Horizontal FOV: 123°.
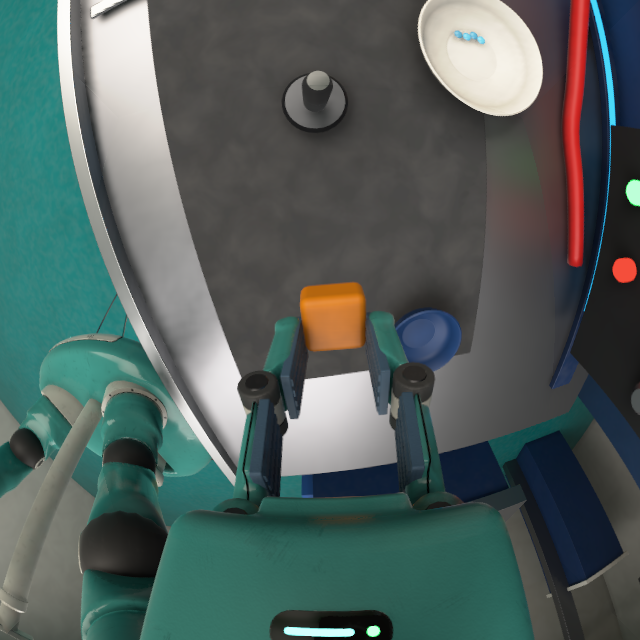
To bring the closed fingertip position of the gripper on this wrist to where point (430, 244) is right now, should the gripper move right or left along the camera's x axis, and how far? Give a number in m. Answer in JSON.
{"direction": "right", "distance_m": 0.130}

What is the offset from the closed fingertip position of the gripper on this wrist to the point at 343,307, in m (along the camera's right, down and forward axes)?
(0.003, -0.020, -0.004)

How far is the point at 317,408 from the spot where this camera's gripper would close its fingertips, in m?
0.391

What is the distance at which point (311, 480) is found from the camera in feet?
3.421

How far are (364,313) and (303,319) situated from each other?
2.8 centimetres

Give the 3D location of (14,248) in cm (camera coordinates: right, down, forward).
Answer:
(-192.2, -45.0, 113.5)

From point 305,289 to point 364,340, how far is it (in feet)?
0.122

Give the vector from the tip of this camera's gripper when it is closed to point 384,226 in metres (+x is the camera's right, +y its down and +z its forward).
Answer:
(0.069, -0.125, 0.199)

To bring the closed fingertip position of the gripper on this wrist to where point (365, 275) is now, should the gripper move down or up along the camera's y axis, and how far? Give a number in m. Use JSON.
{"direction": "up", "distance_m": 0.070}

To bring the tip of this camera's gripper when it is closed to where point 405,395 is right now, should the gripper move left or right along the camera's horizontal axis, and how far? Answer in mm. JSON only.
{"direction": "right", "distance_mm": 20}

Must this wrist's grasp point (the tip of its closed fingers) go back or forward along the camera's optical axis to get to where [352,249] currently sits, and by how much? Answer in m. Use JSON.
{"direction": "forward", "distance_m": 0.213}

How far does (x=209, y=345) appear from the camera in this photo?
42.2cm

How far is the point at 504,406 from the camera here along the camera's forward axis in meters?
0.540

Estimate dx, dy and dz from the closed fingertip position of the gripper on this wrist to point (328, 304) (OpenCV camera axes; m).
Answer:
(-0.004, -0.022, -0.005)

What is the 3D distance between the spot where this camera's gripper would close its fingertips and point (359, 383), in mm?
353

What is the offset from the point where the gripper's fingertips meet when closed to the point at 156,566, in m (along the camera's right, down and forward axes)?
(-0.130, 0.171, 0.011)

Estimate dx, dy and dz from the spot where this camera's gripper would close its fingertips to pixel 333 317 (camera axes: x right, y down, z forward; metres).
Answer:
(-0.001, -0.016, -0.002)

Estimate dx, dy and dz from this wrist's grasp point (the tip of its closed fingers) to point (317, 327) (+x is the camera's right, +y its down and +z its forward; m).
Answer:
(-0.008, -0.012, 0.001)

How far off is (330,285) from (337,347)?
0.030 metres

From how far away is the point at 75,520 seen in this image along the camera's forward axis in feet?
8.008
